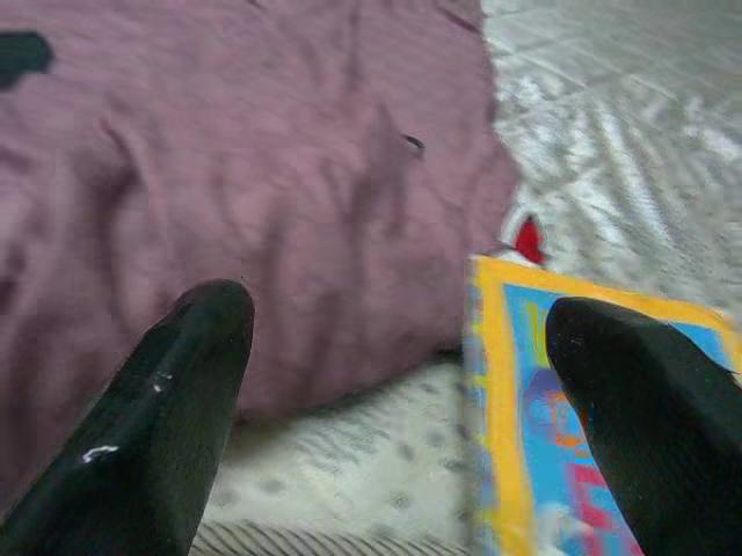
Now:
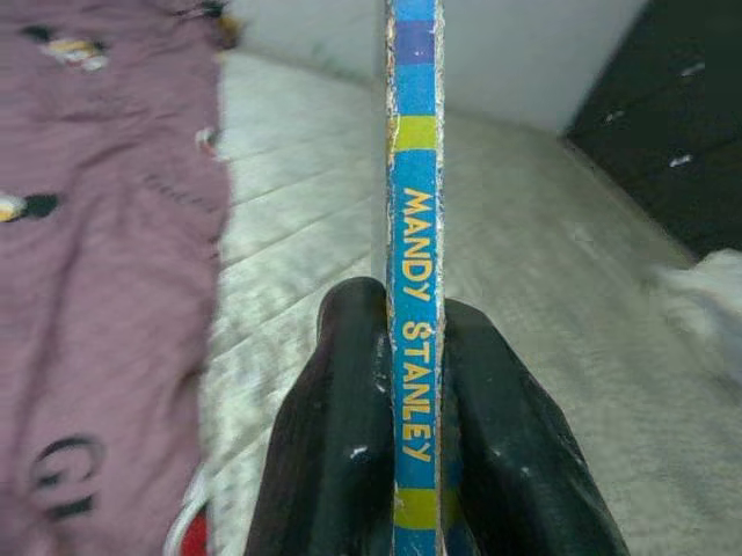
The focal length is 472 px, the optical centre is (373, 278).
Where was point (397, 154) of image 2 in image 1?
moved
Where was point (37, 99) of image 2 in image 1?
out of view
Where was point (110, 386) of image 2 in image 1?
[417, 102]
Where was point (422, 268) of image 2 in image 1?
moved
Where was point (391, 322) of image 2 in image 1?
moved
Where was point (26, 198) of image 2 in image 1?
out of view
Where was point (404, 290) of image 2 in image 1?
moved
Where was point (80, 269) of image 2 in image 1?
[363, 26]
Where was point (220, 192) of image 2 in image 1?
[472, 0]
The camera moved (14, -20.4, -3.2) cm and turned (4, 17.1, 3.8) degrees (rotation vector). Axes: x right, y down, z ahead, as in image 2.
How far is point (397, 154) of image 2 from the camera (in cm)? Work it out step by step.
Same point in image 1: it moved, so can't triangulate
Estimated depth ~ 7.0 cm
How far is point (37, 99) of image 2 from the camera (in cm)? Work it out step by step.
Same point in image 1: out of view, so can't triangulate
Estimated depth ~ 68.8 cm
